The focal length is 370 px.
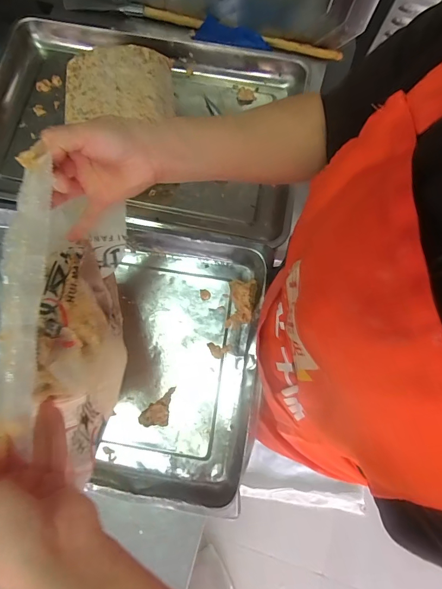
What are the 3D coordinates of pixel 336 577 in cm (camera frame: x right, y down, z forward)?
(34.3, 86.5, 127.2)

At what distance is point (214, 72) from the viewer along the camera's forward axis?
688 mm

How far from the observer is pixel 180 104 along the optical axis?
0.685 m

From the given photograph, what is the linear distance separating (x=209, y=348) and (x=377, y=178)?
41.5cm

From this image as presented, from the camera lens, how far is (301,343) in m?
0.292

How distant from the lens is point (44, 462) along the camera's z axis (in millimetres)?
272

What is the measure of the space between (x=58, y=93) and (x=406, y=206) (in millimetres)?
726

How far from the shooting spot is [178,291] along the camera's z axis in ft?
2.069

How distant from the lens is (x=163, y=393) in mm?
592

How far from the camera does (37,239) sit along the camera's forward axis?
263 mm

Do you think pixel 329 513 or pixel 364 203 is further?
pixel 329 513

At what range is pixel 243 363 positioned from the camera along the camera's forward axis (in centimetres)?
58.4

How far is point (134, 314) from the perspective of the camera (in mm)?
616

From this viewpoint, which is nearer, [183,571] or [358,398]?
[358,398]

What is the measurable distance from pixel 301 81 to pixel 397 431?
0.675m

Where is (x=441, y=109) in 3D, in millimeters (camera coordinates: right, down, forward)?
(117, -101, 202)

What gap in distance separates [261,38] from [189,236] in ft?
1.499

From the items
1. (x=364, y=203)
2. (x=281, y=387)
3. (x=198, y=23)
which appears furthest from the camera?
(x=198, y=23)

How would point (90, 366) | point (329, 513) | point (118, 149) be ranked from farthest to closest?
point (329, 513), point (90, 366), point (118, 149)

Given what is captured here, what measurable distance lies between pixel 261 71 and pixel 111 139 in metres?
0.530

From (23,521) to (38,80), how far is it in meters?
0.752

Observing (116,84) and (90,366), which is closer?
(90,366)

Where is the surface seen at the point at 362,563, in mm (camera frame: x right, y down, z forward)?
(435, 837, 1303)
